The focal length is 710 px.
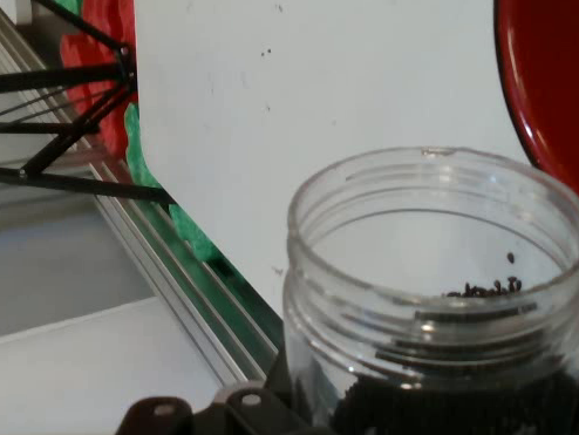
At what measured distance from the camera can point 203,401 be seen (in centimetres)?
75.9

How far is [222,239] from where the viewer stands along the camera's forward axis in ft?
2.08

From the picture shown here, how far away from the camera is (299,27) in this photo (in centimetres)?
45.2

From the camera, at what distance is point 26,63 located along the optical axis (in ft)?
4.80

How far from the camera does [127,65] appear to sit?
34.45 inches

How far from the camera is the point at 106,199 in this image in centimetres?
103.4

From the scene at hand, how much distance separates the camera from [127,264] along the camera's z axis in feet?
3.21

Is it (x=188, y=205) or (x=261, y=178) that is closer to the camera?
(x=261, y=178)

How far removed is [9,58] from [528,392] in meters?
1.57

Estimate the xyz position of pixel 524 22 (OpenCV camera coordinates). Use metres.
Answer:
(0.074, -0.061, 0.229)

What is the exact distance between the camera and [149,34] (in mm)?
684

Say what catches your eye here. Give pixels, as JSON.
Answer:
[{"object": "jar", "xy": [437, 297]}]

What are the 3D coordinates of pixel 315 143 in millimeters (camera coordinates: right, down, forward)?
(17, -48, 463)

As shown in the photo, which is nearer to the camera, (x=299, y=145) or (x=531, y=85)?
(x=531, y=85)

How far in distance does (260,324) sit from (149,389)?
0.14 meters

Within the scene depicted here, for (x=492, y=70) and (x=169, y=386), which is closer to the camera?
(x=492, y=70)

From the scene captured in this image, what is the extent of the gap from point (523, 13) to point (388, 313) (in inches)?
5.62

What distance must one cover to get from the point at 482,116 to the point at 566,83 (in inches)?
3.93
